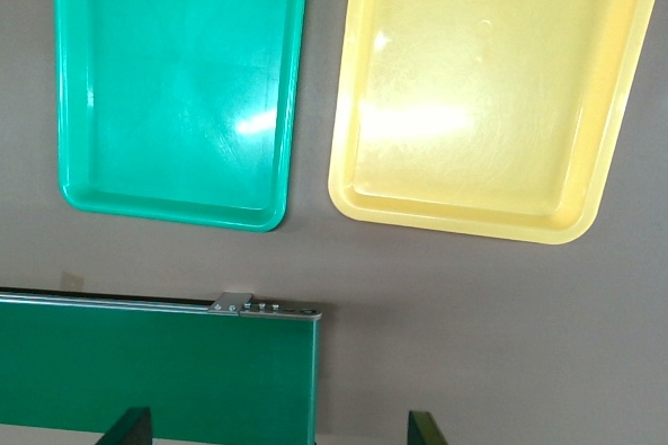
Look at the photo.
offset from gripper axis to the green tray @ [178, 79] = Left 12.9cm, up 21.8cm
the green tray @ [178, 79] ahead of fingertips along the approach axis = 32.5cm
